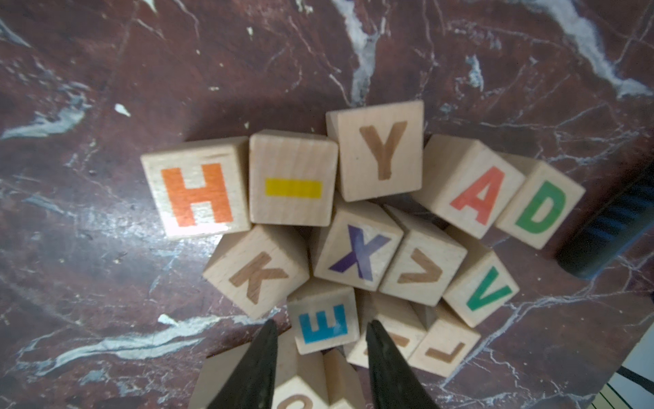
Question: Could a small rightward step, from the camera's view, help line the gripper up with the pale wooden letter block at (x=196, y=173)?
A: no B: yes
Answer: A

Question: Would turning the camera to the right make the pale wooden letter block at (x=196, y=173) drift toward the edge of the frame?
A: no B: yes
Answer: B

